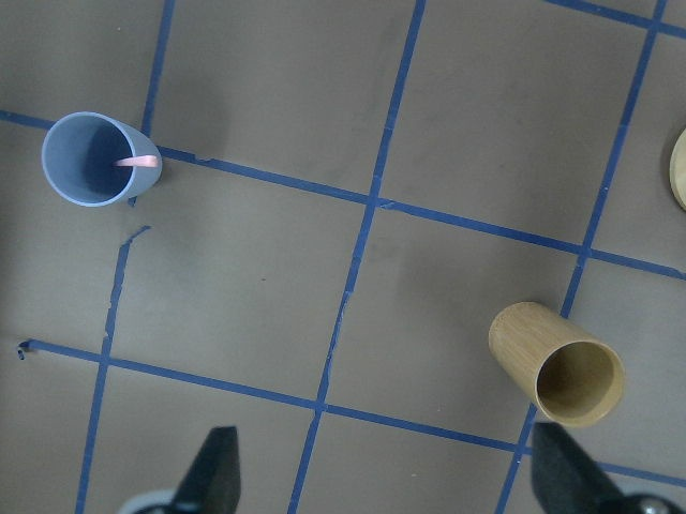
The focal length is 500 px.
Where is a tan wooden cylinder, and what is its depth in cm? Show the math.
Position in the image: (570, 374)
Edges: (505, 308), (608, 411)
Size in the image = √((608 - 505)² + (411 - 308)²) = 146 px
True size ≈ 13.8 cm
Distance = focal length · true size / size in the image = 500 · 13.8 / 146 = 47.3 cm
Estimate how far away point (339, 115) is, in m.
0.508
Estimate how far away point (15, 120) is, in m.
0.508
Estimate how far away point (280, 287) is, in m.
0.537
